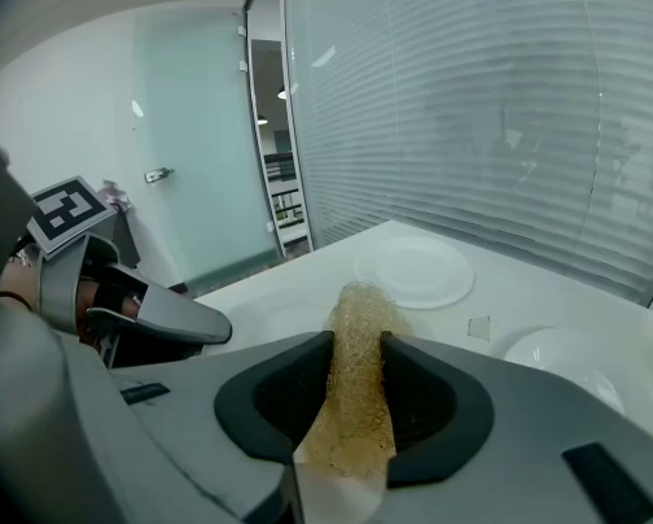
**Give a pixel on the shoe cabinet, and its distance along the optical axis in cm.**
shoe cabinet not visible

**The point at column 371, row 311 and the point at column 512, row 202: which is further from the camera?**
point at column 512, row 202

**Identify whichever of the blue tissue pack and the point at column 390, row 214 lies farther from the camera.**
not in this picture

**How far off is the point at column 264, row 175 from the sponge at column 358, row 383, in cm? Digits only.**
184.8

